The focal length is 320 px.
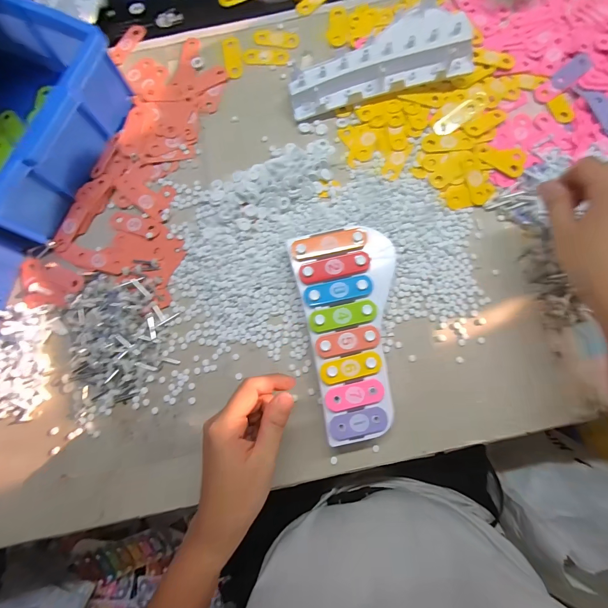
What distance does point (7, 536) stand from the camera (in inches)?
13.09

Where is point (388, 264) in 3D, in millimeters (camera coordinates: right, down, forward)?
(95, -44, 358)

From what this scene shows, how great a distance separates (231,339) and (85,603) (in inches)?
30.87

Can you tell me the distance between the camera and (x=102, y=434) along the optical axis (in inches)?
14.37

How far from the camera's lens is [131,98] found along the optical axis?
0.429 m

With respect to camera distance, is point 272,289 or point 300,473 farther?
point 272,289

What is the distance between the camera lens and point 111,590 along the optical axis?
737mm

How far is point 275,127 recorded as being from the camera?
429 mm

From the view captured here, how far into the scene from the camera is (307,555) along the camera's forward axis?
322 millimetres

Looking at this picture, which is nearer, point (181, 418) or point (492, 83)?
point (181, 418)

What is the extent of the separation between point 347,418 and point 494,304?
0.718ft

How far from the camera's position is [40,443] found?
0.367 meters

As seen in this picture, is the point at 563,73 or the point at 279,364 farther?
the point at 563,73

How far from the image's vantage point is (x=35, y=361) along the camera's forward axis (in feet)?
1.236

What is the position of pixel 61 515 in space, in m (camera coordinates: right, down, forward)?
(-0.262, 0.229, 0.346)

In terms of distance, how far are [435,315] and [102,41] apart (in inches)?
19.05

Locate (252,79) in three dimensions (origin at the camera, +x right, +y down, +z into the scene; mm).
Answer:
(-71, -307, 440)

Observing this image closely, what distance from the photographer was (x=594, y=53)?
42.9 cm

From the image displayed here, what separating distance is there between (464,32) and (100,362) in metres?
0.583

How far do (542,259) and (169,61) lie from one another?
559mm

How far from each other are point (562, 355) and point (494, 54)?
0.391 metres
